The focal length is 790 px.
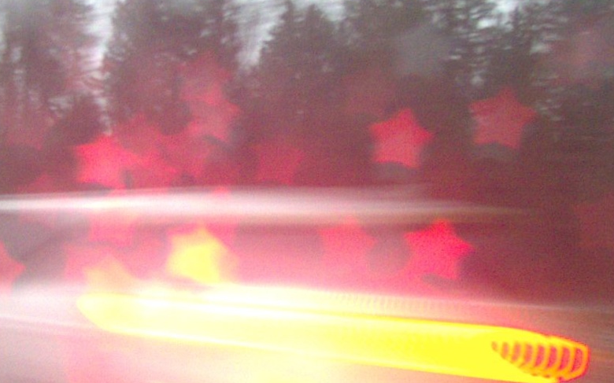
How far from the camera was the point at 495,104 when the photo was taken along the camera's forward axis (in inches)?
115

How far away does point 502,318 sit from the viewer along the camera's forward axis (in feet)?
66.1

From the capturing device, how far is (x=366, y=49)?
17.5 meters

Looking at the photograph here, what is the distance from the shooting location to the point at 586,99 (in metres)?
2.70

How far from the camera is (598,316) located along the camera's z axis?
99.1 inches

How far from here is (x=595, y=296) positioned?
2549 mm

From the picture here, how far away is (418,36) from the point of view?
14.5 metres

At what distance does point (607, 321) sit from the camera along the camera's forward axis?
8.21 feet
